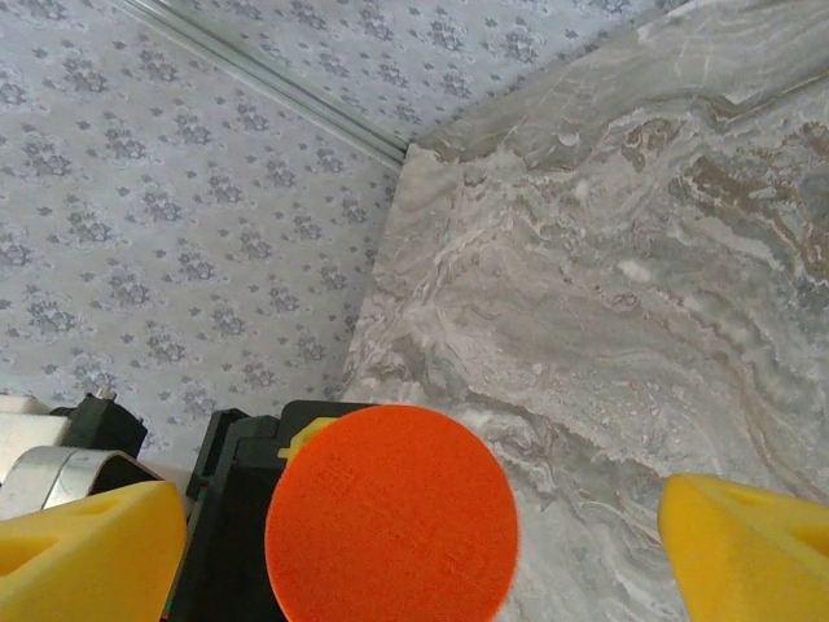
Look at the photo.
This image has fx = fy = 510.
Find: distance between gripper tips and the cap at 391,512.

around 0.6 cm

